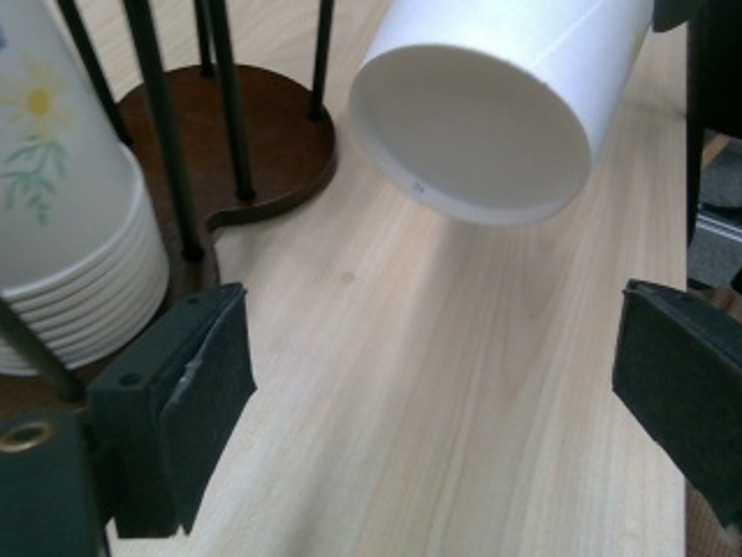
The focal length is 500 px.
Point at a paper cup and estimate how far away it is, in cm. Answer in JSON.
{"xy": [492, 77], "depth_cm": 8.9}
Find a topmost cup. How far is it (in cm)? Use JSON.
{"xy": [10, 165], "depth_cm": 10.9}
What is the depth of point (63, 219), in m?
0.13
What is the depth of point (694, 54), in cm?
38.3
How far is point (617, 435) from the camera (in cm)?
19.2
